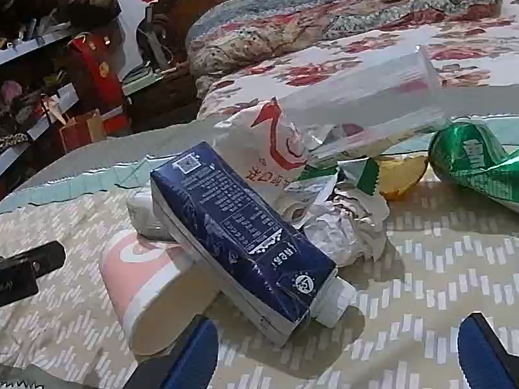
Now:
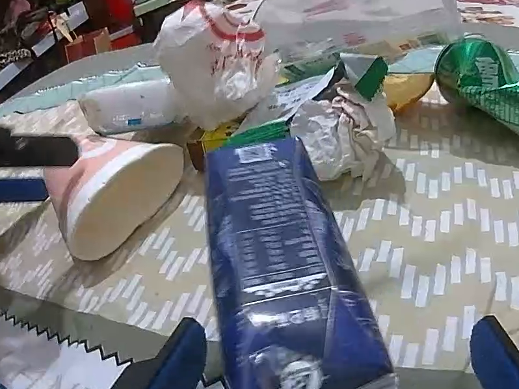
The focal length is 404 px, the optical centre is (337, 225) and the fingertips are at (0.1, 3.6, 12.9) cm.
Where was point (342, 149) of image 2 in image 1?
[348, 238]
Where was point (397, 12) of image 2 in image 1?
[394, 112]
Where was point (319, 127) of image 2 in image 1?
[326, 224]
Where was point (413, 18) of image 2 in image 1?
[409, 117]
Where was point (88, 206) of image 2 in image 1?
[144, 311]
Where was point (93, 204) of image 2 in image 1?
[149, 309]
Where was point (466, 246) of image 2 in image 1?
[472, 309]
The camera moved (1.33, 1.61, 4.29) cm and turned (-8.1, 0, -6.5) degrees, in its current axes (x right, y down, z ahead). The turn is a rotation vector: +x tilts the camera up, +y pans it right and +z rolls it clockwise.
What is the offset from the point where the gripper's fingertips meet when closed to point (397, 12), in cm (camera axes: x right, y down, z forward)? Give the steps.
Match in image 1: (394, 112)
Lens distortion: too large to triangulate
Estimated depth: about 23.4 cm
Right of the camera: about 3.9 cm
Down from the camera: about -13.8 cm
From the fingertips = (right, down, depth) - fingertips = (3.9, -13.8, 23.4) - (0.1, 3.6, 12.9) = (3.8, -17.4, 10.5) cm
If I closed now, would that point be between the fingertips? no
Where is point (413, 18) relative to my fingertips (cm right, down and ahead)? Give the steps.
Match in image 1: (409, 117)
Lens distortion: too large to triangulate
Estimated depth: about 23.5 cm
Right of the camera: about 4.9 cm
Down from the camera: about -13.5 cm
From the fingertips = (right, down, depth) - fingertips = (4.9, -13.5, 23.5) - (0.1, 3.6, 12.9) = (4.8, -17.1, 10.6) cm
If I closed now, would that point be between the fingertips? no
